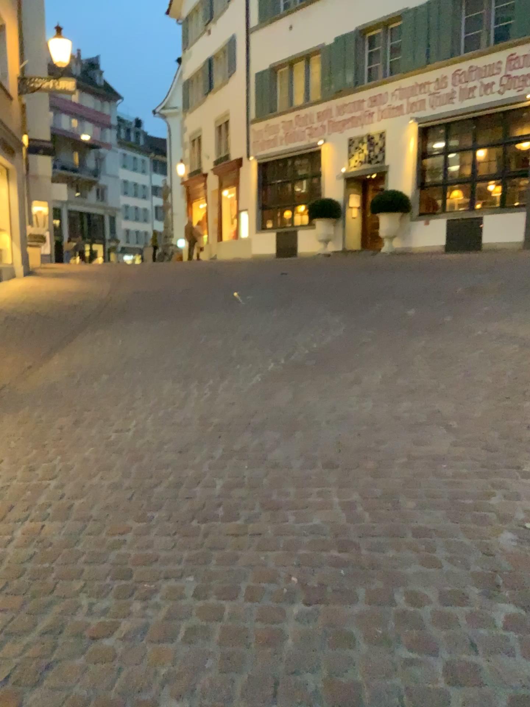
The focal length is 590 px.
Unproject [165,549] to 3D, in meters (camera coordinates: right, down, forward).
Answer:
(-0.40, 0.82, 2.38)

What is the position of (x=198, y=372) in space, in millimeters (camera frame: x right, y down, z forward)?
(-550, 229, 4973)

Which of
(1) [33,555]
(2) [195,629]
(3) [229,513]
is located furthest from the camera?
(3) [229,513]

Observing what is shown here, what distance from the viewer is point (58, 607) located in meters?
2.04

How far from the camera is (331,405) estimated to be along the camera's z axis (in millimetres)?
4031

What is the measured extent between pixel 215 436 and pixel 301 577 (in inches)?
61.0

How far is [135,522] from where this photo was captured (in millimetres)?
2615

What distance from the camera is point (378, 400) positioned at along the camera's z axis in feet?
13.5

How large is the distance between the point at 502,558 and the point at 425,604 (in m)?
0.45

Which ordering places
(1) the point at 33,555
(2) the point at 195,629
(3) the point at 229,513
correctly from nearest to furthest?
(2) the point at 195,629, (1) the point at 33,555, (3) the point at 229,513

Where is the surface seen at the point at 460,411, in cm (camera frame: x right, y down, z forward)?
(127, 42, 381)

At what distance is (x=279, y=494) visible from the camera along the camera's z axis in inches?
111

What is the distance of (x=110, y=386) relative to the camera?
473 cm

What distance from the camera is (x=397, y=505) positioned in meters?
2.65

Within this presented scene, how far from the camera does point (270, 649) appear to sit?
1770mm

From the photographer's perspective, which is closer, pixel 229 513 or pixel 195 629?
pixel 195 629

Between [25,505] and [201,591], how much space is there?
3.94 ft

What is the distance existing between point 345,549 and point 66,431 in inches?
87.9

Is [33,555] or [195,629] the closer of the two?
[195,629]

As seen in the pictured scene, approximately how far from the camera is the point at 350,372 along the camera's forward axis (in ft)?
15.7

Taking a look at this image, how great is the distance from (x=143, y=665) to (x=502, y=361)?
3.97 metres

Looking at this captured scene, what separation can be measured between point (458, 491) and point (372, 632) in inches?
43.9
